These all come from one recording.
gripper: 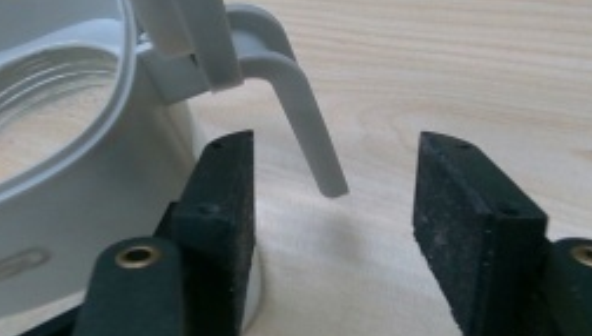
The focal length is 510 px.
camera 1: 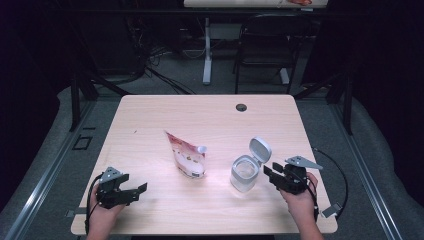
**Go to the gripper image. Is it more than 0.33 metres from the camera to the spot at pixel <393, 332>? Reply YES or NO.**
NO

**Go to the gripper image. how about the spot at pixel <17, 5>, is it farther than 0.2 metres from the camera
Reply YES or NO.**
NO

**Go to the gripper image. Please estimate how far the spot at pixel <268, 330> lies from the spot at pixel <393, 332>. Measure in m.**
approximately 0.040 metres

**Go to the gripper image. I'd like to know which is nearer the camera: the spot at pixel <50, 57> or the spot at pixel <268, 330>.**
the spot at pixel <50, 57>

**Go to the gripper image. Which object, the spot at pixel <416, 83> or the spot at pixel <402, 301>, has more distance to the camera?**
the spot at pixel <416, 83>

